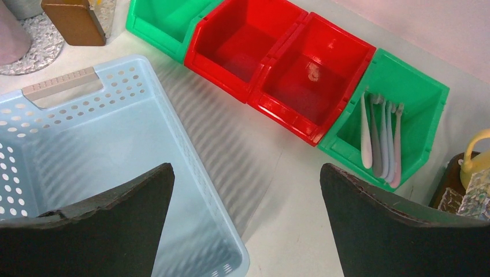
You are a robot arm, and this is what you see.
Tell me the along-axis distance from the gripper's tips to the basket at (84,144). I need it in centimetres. Approximately 13.2 centimetres.
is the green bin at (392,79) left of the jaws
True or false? False.
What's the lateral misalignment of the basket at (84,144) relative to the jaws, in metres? 0.229 metres left.
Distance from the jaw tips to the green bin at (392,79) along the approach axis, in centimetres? Approximately 24.5 centimetres.
